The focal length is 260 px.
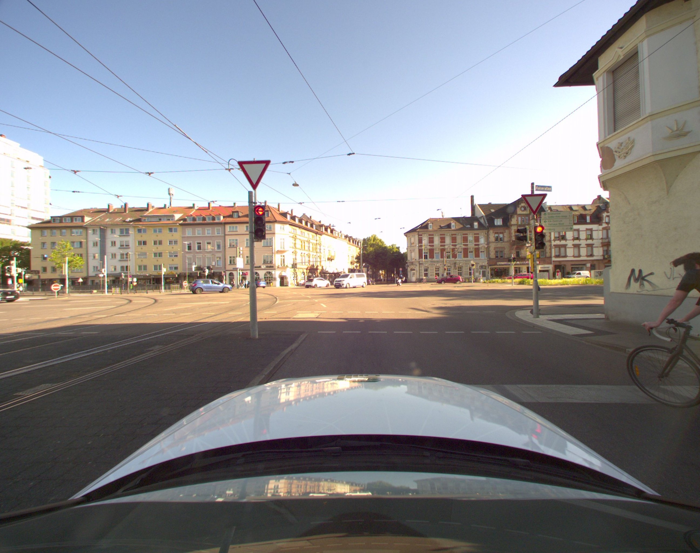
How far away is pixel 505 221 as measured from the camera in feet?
189

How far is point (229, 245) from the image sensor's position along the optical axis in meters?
58.6

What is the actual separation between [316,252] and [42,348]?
68.8 m

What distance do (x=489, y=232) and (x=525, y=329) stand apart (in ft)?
186

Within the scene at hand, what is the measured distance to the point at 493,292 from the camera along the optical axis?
2089 centimetres

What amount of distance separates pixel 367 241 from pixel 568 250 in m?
45.0

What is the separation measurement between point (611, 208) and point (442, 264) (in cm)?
5127

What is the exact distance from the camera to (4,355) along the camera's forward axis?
511cm

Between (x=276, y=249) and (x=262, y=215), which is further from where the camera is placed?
(x=276, y=249)

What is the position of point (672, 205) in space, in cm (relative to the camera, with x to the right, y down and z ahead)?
(731, -157, 604)

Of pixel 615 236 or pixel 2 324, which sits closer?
pixel 615 236

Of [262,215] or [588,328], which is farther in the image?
[588,328]

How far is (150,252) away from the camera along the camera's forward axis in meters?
58.5

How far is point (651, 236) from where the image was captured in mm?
6492

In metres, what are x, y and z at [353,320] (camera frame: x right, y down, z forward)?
(-0.03, 1.50, 8.82)

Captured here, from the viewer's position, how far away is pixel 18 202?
7592cm

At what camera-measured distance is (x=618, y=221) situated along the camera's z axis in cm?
731

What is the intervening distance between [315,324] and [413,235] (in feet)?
175

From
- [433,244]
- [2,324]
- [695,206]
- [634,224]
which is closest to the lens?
[695,206]

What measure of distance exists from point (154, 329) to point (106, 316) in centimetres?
563

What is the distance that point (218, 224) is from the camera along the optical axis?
2285 inches

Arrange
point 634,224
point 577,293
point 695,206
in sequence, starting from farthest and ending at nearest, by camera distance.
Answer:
point 577,293, point 634,224, point 695,206

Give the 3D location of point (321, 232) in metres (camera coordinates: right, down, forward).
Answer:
(-9.62, -12.19, 76.04)
